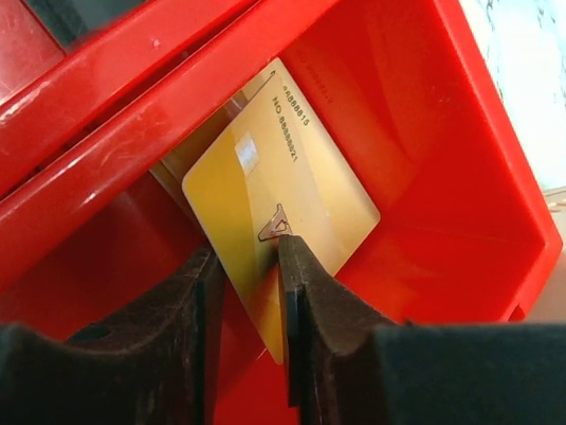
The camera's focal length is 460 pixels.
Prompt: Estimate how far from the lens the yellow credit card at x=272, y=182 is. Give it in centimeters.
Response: The depth at the yellow credit card at x=272, y=182 is 16.4 centimeters.

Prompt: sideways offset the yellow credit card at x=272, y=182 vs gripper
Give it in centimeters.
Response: Relative to the jaws, the side-to-side position of the yellow credit card at x=272, y=182 is 0.6 centimeters to the right.

